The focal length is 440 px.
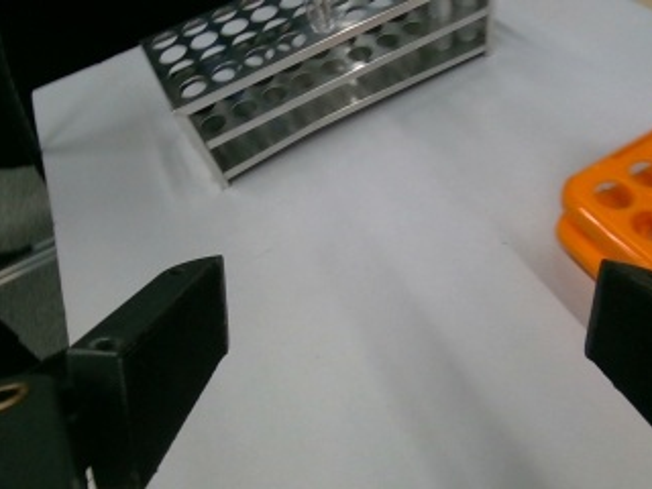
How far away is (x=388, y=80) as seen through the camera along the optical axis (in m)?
0.337

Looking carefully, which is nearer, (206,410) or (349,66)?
(206,410)

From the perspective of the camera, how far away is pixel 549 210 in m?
0.259

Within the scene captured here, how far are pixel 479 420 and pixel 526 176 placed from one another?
6.25 inches

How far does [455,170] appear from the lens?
11.57 inches

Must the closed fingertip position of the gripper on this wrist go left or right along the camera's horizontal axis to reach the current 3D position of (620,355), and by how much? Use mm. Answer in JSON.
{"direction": "right", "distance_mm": 40}

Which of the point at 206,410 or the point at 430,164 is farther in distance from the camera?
the point at 430,164

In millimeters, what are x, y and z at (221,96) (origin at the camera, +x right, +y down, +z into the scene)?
(-65, -92, 282)

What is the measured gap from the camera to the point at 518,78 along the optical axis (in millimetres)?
332

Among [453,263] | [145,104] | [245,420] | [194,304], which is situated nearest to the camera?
[194,304]

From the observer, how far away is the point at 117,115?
0.420 meters

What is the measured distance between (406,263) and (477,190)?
7.1 cm

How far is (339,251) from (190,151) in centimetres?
16.7

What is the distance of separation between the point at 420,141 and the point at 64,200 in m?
0.283

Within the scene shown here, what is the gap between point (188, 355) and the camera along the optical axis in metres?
0.086

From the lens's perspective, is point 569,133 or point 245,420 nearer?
point 245,420

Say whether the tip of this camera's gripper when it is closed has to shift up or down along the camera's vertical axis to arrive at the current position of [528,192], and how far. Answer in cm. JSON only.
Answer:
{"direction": "up", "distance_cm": 4.2}

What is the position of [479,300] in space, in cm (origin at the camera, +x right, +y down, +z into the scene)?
(8.5, 3.1, 23.8)

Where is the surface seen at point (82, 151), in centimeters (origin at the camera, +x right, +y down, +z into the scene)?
(-21.0, -8.0, 40.0)

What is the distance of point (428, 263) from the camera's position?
0.848ft

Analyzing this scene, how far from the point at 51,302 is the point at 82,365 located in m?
1.358

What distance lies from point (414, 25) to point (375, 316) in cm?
21.6

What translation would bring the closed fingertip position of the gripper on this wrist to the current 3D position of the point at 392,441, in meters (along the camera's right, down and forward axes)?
(0.014, 0.086, 0.098)

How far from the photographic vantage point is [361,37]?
1.016 feet

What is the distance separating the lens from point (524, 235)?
0.832ft

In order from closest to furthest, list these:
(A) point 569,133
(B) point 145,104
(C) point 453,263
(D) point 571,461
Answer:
(D) point 571,461 → (C) point 453,263 → (A) point 569,133 → (B) point 145,104

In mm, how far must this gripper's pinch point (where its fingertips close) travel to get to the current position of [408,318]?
138
